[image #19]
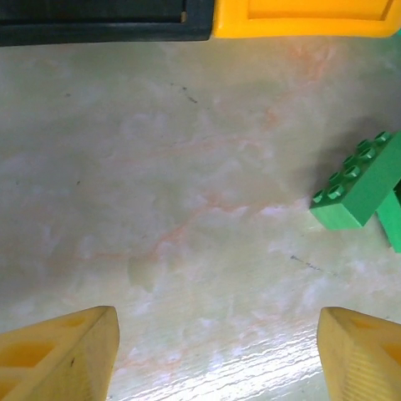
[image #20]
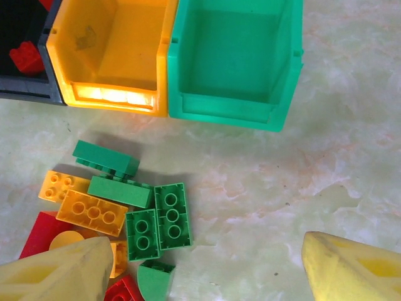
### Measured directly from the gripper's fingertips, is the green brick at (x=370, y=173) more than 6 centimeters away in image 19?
Yes

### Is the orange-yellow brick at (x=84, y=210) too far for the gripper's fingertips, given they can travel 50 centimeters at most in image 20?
No

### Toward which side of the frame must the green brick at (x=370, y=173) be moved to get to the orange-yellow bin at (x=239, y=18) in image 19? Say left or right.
Left

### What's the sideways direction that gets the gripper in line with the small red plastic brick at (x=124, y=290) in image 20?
Left

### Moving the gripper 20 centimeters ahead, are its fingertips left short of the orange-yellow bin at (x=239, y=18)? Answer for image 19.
No

